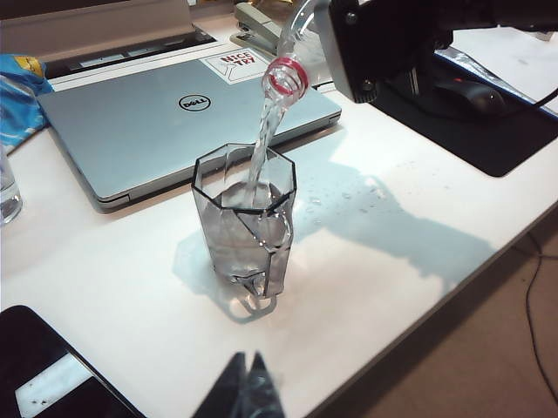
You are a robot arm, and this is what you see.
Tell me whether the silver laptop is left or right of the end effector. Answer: left
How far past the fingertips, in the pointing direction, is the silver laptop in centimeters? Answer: 37.8 centimeters
